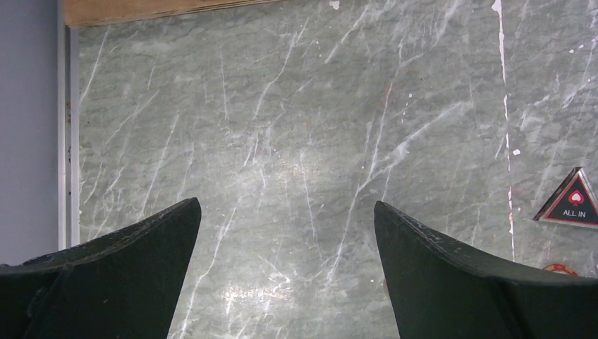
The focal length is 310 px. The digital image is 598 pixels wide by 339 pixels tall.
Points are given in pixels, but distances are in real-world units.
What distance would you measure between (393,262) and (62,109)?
1.526 ft

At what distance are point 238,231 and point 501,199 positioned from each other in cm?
29.2

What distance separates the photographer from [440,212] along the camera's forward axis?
1.085 feet

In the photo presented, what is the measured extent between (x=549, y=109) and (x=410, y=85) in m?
0.149

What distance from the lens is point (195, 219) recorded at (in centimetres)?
14.5

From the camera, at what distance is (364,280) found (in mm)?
337

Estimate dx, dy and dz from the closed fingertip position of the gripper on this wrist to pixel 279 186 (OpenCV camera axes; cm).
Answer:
(-1.5, 0.0, 20.0)

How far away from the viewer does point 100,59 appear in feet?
1.239

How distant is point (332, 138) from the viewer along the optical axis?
0.345m

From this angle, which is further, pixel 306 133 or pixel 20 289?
pixel 306 133

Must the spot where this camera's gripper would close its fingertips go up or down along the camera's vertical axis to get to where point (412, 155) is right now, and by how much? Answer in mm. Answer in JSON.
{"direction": "up", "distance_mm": 36}

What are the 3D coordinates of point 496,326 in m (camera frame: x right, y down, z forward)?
(0.040, 0.031, 0.060)

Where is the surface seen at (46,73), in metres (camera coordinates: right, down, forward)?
(-0.332, -0.128, 0.396)

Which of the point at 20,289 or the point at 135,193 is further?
the point at 135,193

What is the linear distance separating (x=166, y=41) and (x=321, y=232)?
0.296m

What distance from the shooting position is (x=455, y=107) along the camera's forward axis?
0.333 metres

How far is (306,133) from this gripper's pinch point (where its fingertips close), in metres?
0.209

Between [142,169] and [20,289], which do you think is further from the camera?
[142,169]

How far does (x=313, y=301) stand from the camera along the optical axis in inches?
13.46

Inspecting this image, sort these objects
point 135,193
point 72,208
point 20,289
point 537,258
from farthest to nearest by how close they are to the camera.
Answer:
point 72,208
point 135,193
point 537,258
point 20,289

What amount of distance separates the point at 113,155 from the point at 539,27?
20.03 inches

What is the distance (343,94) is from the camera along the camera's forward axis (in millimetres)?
345

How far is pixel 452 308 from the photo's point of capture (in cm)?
7.5

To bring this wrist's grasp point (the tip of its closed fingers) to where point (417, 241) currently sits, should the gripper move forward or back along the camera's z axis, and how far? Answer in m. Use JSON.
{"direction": "back", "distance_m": 0.053}

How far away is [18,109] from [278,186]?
1.066 ft

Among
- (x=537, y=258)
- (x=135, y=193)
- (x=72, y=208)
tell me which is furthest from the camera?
(x=72, y=208)

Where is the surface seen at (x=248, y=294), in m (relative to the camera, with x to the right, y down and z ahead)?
(-0.057, 0.141, 0.350)
